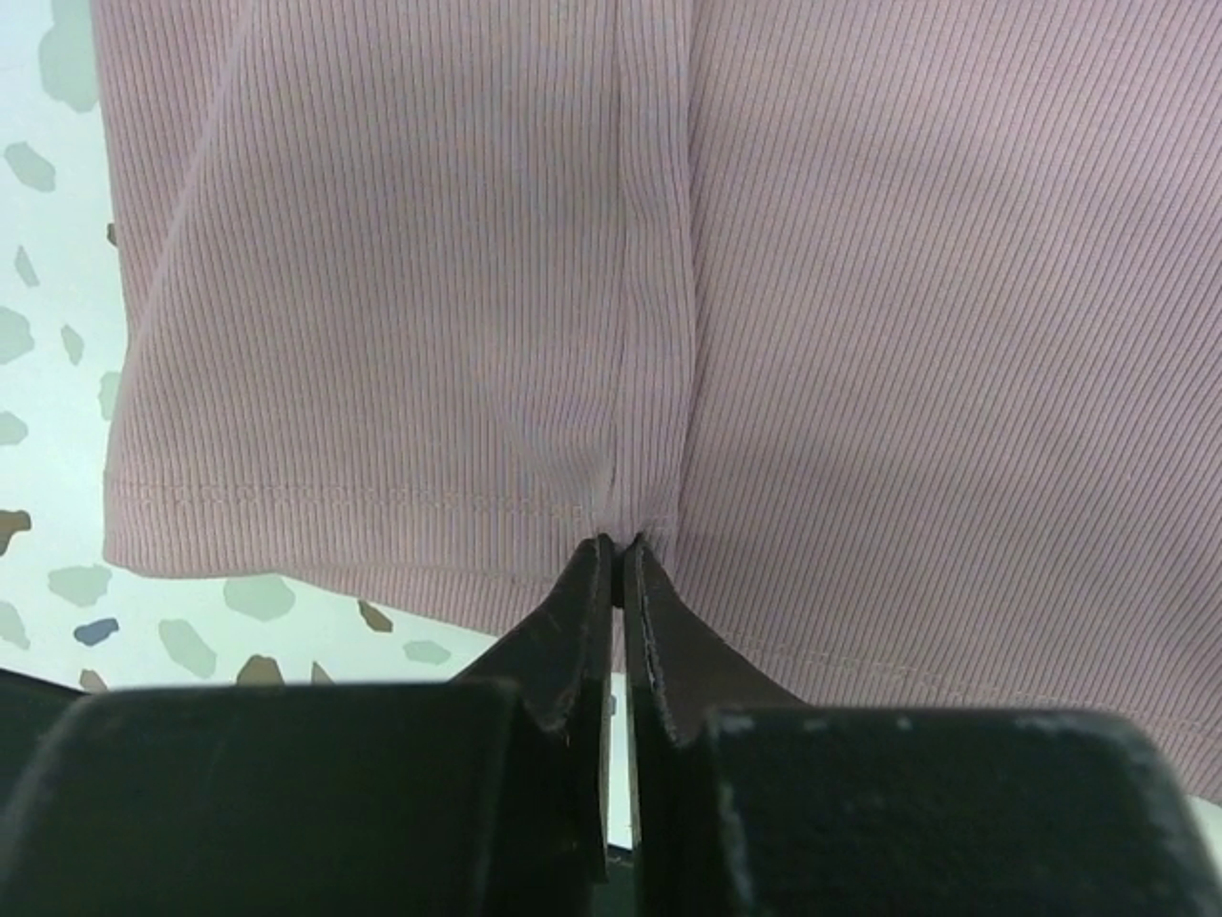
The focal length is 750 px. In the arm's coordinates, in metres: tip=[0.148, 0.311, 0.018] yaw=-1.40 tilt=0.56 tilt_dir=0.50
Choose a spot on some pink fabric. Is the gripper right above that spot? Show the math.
Pink fabric: pixel (829, 297)
Going straight down, the gripper lands at: (625, 546)
Gap right in the picture: about 0.036 m
Gap up in the picture: about 0.051 m
Picture right, in the arm's axes = (cos(yaw), sin(yaw)) = (cos(-1.40), sin(-1.40)) = (0.170, -0.985)
Picture up, in the arm's axes = (-sin(yaw), cos(yaw)) = (0.985, 0.170)
Move = gap right * picture right + gap up * picture up = 0.036 * (0.170, -0.985) + 0.051 * (0.985, 0.170) = (0.056, -0.027) m
New position = tip + move = (0.148, 0.311) + (0.056, -0.027) = (0.204, 0.284) m
Distance to move = sqrt(0.056^2 + (-0.027)^2) = 0.062 m
Lined up (within 0.02 m)? 0.062 >= 0.02, so no
